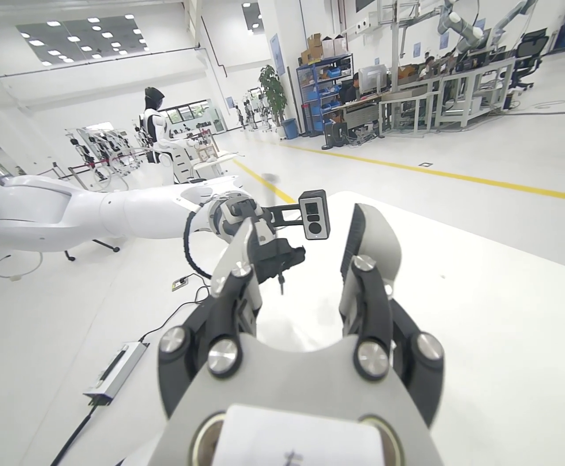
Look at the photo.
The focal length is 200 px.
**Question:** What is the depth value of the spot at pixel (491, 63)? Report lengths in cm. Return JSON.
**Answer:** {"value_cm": 299.6}

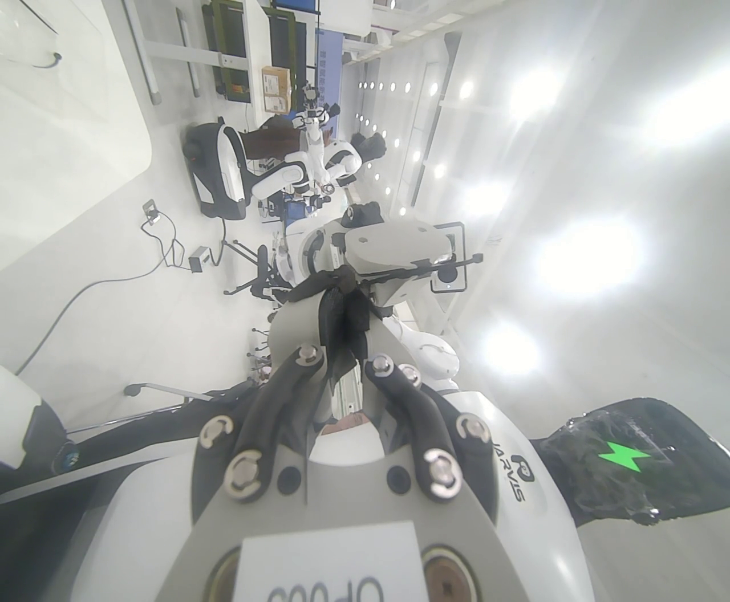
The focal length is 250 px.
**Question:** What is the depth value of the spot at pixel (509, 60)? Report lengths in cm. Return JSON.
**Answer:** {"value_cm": 449.5}

